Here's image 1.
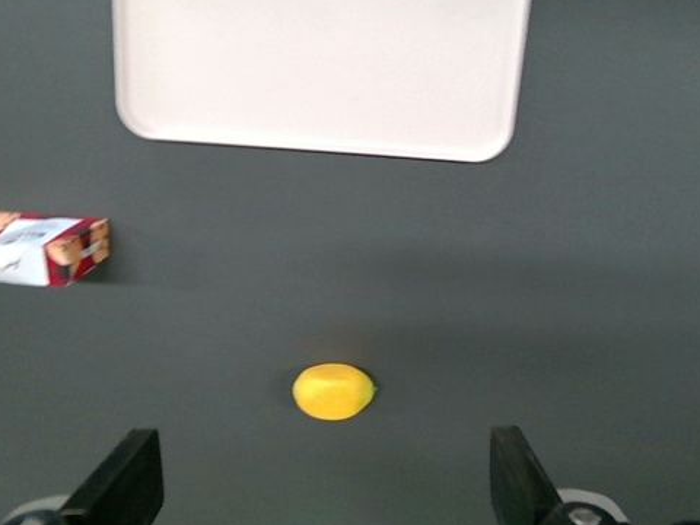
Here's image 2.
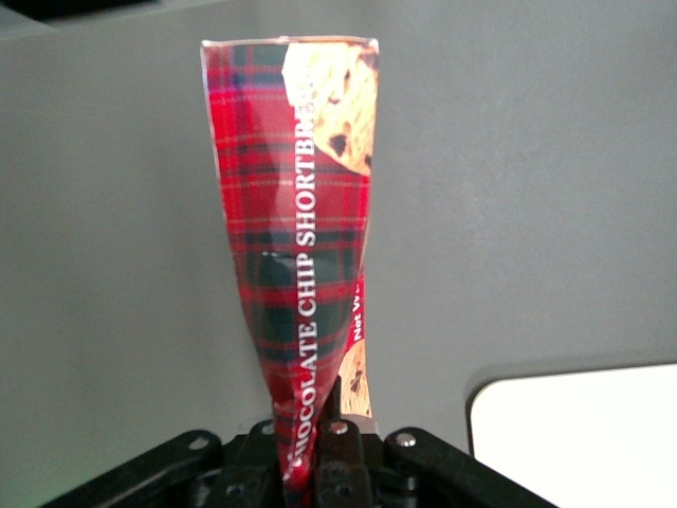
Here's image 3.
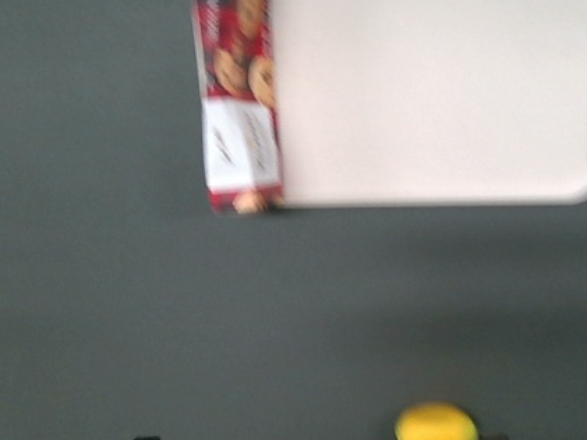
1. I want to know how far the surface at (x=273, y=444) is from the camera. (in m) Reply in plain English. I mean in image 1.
About 0.65 meters from the camera.
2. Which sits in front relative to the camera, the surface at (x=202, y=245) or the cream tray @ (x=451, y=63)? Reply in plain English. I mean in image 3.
The cream tray @ (x=451, y=63) is in front.
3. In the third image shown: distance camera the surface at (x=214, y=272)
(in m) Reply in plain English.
0.59 meters.
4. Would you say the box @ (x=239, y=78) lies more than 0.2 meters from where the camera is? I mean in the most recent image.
Yes
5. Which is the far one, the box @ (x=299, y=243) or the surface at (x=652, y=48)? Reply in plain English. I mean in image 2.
The surface at (x=652, y=48), it's more distant.
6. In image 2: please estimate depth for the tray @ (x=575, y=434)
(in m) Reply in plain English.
Around 0.42 meters.
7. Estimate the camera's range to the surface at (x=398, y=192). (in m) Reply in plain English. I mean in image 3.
Its depth is about 0.53 meters.
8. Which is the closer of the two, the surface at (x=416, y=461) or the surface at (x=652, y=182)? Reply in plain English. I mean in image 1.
The surface at (x=652, y=182) is the nearer one.
